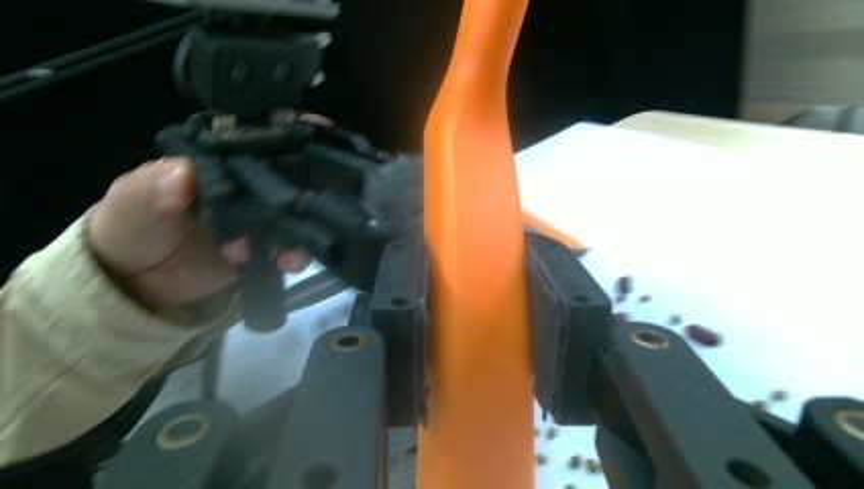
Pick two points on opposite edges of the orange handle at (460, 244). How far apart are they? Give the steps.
Physical span ≈ 2.1 cm
Edge pixels: (424, 244), (522, 244)
Apparent span = 522 − 424 = 98 px
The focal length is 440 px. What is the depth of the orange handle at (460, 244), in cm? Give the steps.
Distance = focal length × physical span / apparent span = 440 × 2.1 / 98 = 9.4 cm
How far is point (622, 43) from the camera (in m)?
0.997
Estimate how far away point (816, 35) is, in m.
1.218
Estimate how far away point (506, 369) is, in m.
0.086
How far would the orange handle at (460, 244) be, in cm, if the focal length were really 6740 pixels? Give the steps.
Distance = focal length × physical span / apparent span = 6740 × 2.1 / 98 = 144.4 cm
